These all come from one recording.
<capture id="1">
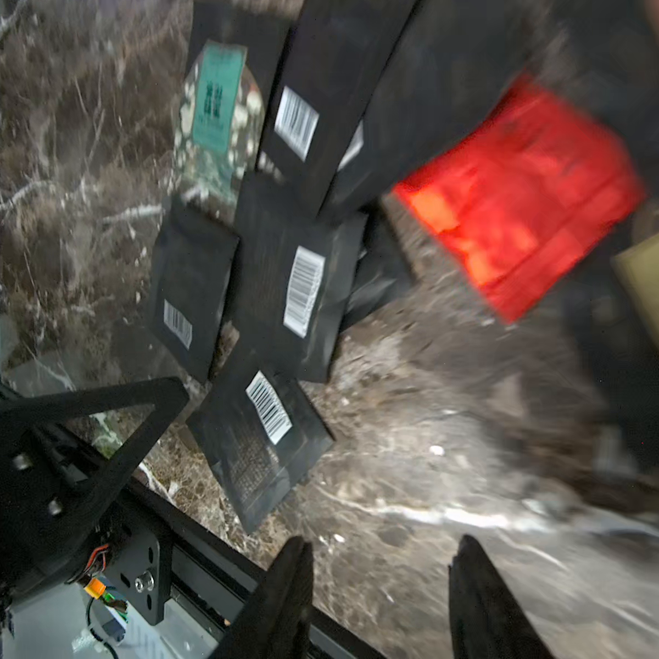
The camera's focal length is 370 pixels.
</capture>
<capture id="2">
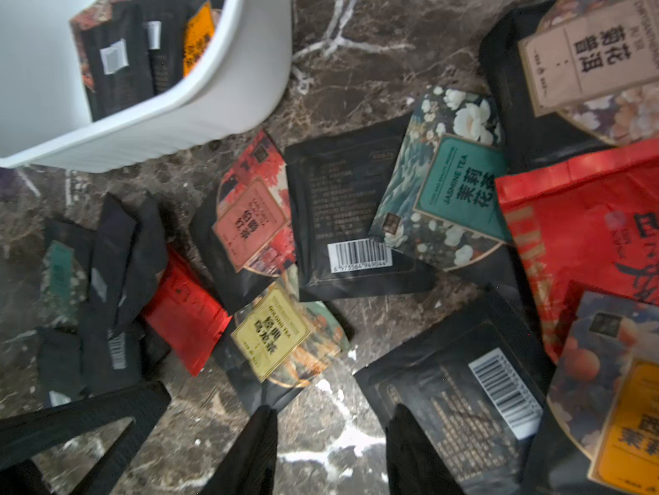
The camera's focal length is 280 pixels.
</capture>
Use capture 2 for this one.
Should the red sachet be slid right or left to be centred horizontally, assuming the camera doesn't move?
right
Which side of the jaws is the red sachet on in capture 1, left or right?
right
